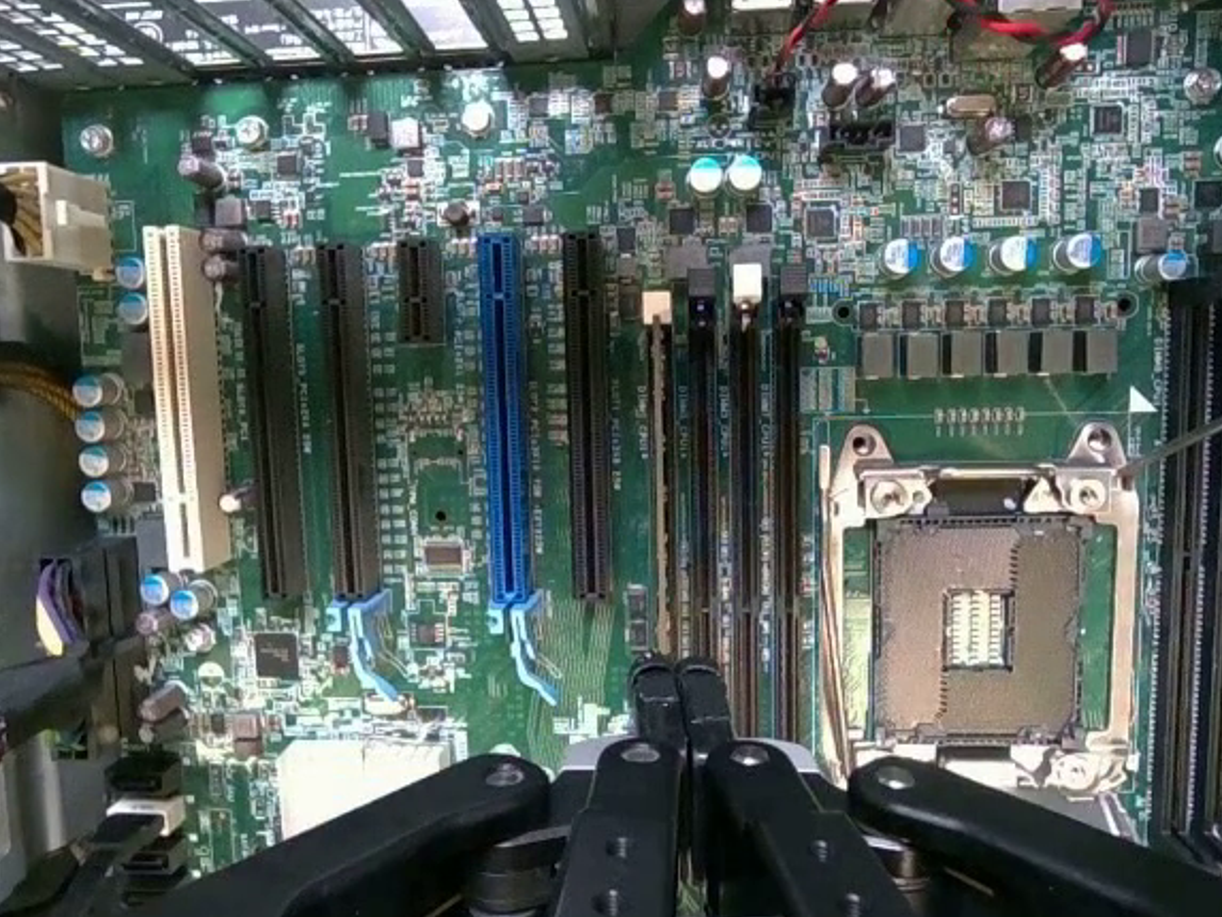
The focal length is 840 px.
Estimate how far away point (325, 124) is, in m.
0.211
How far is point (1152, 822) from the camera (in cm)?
20.9
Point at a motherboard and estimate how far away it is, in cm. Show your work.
Position in the image: (508, 382)
Endpoints: (79, 422), (1168, 382)
Size in pixels = √((1168 - 79)² + (422 - 382)²) = 1090 px
Real size ≈ 27.1 cm
Depth = focal length × real size / size in pixels = 840 × 27.1 / 1090 = 20.9 cm
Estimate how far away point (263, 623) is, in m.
0.226
